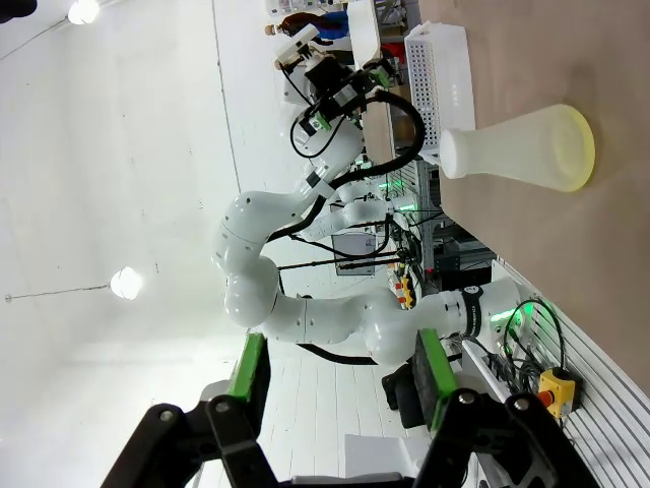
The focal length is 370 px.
How far away does the spot at x=318, y=429 sit from the point where this was shot? Tell me briefly.
Depth: 2.61m.

For the log: distance between the spot at x=105, y=453 and the spot at x=344, y=391? Tell me briefly.
Roughly 2.16m.

From where this photo was taken, how far away is the spot at x=213, y=168? Tell me briefly.
Around 4.43m.

Is the spot at x=344, y=391 nearer to the point the photo was taken from than the spot at x=599, y=299?
no

Along the viewing direction, how far away is the spot at x=543, y=320? Tell me briefly.
Estimated at 0.70m.

I'd like to know the distance between the spot at x=213, y=168 and the spot at x=318, y=429. Tell me briefly.
Just about 3.32m.

What is the depth value of the spot at x=105, y=453? Tell me briefly.
2.29m, roughly.

